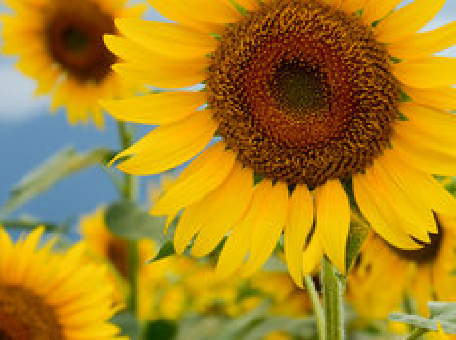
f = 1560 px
Input: how far is it the yellow petal at (298, 231) to the brown seed disc at (302, 92)
Output: 85 mm
Input: Depth of the sunflower at (296, 94) from the viewer?
Output: 893 mm
Input: How far into the scene is the yellow petal at (298, 231), counting from the camera?
Output: 860 mm
Input: How much distance separates the camera from the green leaf at (451, 317)?
Output: 848 mm
